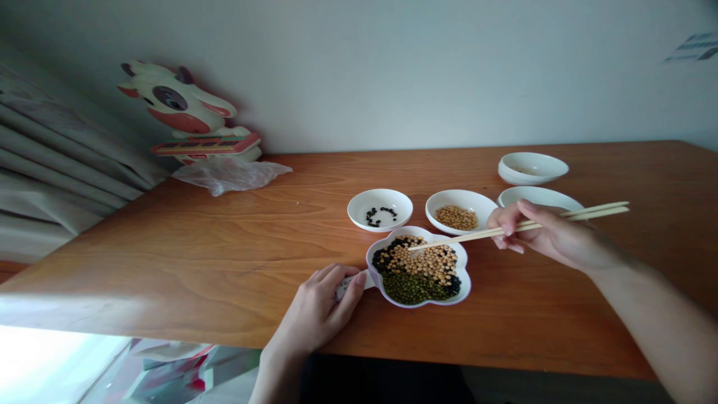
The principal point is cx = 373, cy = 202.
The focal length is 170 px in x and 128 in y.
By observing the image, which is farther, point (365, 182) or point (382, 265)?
point (365, 182)

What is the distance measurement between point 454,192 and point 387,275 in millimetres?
215

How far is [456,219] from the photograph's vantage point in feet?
1.068

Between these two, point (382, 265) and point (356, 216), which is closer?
point (382, 265)

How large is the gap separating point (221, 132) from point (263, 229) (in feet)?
1.433

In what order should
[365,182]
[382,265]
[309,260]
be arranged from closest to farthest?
[382,265], [309,260], [365,182]

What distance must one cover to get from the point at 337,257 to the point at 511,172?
43.2 cm

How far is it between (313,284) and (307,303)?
2.4 centimetres

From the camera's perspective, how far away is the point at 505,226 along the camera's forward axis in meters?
0.186

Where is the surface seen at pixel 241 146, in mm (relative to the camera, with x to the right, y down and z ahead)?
(-356, -203, 472)

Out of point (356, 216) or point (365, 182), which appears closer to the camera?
point (356, 216)

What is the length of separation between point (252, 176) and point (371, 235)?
1.257 feet

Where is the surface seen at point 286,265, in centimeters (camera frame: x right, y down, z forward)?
(-14.6, 14.1, 29.6)

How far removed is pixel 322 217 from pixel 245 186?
0.880 feet

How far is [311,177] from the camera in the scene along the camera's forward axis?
483 millimetres

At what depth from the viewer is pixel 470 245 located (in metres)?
0.301

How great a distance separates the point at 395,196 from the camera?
1.077 feet

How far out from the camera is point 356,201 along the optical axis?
332 mm

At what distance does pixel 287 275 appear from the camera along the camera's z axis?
283 mm

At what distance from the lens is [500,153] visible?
1.717 feet

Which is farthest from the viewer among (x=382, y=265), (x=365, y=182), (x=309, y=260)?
(x=365, y=182)

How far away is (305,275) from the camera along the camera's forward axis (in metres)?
0.282

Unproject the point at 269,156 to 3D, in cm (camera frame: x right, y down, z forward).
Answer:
(-34.9, -21.0, 59.1)
